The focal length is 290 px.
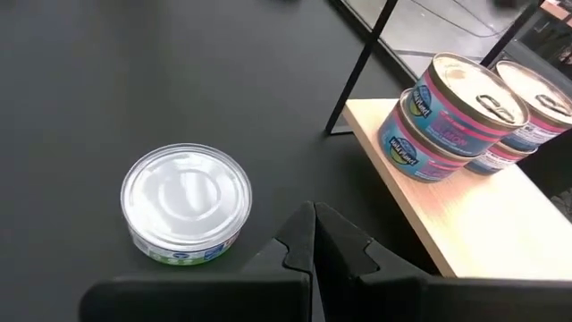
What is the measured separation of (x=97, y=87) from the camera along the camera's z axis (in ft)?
0.888

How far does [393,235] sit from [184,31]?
0.344 m

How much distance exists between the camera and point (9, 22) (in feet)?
0.931

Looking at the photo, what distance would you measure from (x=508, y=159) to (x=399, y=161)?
0.122 metres

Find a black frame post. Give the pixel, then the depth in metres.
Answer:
[357, 66], 0.275 metres

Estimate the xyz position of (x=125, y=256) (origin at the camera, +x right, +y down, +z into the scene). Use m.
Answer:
(-0.109, 0.063, 0.192)

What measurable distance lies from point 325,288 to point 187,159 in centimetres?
15.8

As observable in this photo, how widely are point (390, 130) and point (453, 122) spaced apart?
0.058 metres

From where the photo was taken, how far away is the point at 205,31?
1.256ft

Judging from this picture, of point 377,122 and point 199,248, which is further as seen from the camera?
point 377,122

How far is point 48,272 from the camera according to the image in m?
0.174

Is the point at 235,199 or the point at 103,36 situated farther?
the point at 103,36

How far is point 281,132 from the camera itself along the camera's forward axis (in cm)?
31.1

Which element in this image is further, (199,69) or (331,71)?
(331,71)

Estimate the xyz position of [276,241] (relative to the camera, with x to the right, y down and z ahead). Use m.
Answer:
(-0.003, 0.020, 0.074)

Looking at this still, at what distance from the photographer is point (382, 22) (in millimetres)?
246

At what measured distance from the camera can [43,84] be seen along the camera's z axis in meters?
0.254

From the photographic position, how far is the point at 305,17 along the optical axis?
505 mm
